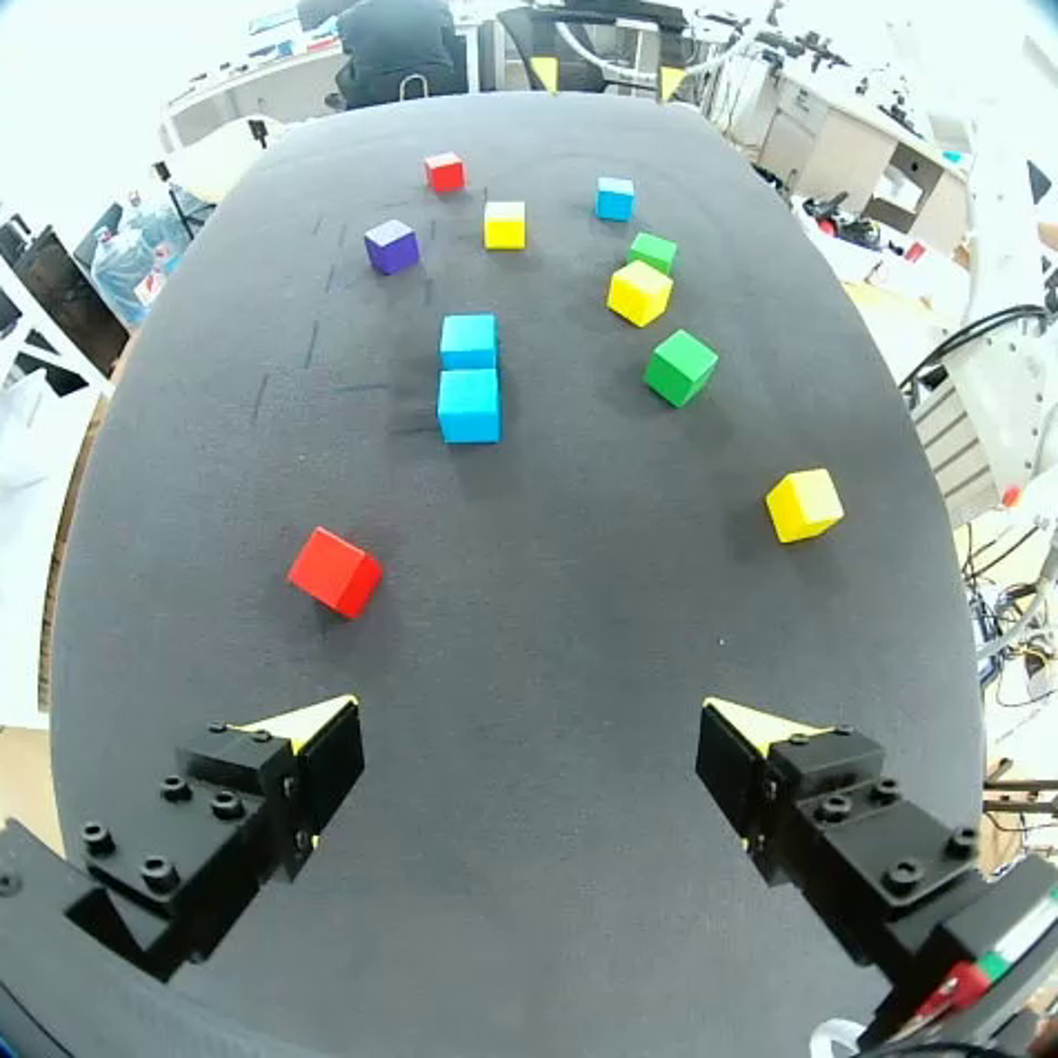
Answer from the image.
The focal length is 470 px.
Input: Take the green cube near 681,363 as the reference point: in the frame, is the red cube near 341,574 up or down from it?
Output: down
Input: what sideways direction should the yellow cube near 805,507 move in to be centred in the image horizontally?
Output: left
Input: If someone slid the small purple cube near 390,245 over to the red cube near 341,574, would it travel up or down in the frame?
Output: down
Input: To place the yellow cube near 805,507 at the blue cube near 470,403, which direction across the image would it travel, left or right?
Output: left
